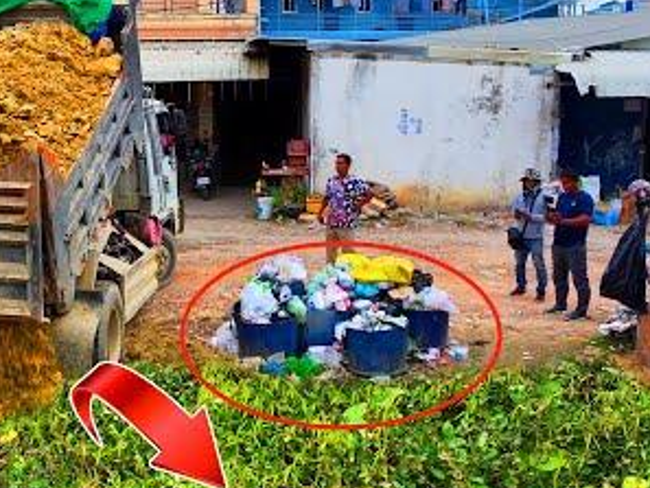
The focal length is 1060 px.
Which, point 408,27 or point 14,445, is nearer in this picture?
point 14,445

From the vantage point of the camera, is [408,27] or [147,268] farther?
[408,27]

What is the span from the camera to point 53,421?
6.46 meters

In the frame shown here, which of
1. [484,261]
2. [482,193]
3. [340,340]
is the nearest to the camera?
[340,340]

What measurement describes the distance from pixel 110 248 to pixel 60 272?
2203 millimetres

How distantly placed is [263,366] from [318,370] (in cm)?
40

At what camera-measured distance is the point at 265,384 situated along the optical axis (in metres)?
7.41

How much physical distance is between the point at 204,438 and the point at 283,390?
748 mm

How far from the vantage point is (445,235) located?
14069mm

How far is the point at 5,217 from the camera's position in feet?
20.5

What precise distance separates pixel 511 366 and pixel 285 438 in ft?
7.57

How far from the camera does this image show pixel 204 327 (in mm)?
9176

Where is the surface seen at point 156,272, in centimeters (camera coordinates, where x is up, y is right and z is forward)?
(-26, -153, 956)

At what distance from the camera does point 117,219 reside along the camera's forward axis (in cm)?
953

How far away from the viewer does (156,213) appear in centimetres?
963

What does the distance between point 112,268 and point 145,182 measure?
1502 millimetres

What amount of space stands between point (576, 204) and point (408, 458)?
3.64 metres

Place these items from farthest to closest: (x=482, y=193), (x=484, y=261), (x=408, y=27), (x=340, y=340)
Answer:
1. (x=408, y=27)
2. (x=482, y=193)
3. (x=484, y=261)
4. (x=340, y=340)

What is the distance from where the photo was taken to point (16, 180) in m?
6.26

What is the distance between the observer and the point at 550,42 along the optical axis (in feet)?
52.3

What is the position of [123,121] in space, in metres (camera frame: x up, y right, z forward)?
(0.98, -1.61, 8.40)

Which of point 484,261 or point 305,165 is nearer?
point 484,261

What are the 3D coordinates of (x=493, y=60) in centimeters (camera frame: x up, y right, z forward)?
(250, 226, 1469)
